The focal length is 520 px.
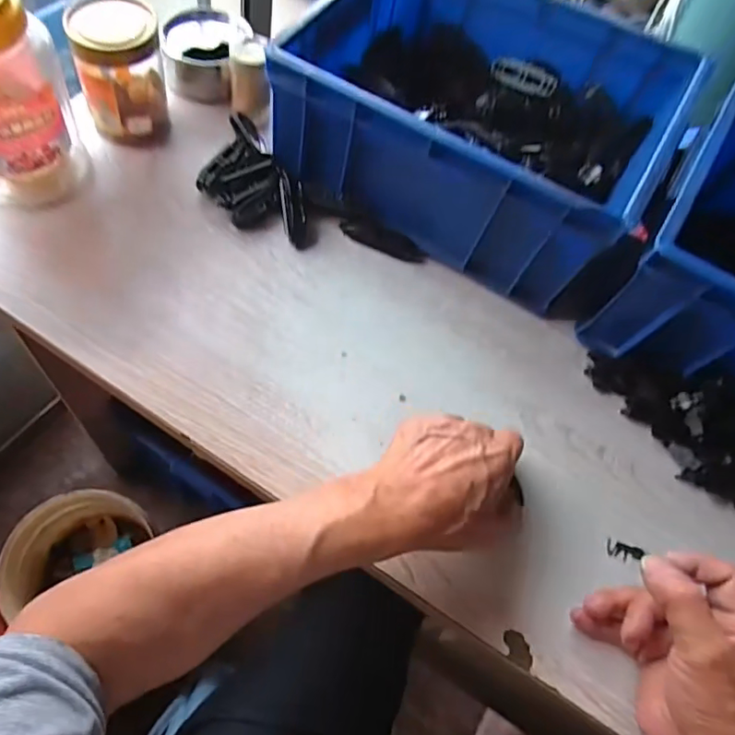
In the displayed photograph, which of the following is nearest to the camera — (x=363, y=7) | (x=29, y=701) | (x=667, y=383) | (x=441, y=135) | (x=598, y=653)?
(x=29, y=701)

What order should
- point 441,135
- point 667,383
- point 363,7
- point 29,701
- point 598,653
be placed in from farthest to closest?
point 363,7
point 667,383
point 441,135
point 598,653
point 29,701

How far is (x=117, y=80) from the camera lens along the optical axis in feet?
1.78

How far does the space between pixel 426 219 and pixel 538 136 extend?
0.16 m

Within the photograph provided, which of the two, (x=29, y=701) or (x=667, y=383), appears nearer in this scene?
(x=29, y=701)

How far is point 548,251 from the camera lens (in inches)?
19.10

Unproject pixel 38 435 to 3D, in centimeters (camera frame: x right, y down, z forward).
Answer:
(-73.6, 15.3, 105.0)

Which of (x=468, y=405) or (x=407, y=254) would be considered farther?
(x=407, y=254)

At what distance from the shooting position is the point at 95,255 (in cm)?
48.1

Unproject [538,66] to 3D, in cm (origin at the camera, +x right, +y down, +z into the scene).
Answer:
(16.4, -30.0, 58.7)

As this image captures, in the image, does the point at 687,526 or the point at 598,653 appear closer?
the point at 598,653

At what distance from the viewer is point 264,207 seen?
0.53 m

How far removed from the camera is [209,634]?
0.966 ft

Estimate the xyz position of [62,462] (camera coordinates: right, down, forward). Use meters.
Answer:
(-0.691, 0.215, 1.067)

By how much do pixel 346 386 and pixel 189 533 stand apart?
0.661 feet

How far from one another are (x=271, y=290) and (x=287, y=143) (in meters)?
0.15

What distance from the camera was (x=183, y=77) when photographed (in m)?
0.60

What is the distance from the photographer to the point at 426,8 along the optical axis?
0.63 metres

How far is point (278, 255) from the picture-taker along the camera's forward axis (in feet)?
1.70

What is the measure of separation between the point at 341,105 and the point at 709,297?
327 millimetres

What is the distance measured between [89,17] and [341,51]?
0.824 feet

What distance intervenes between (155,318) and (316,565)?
278mm

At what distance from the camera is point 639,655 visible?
0.39m
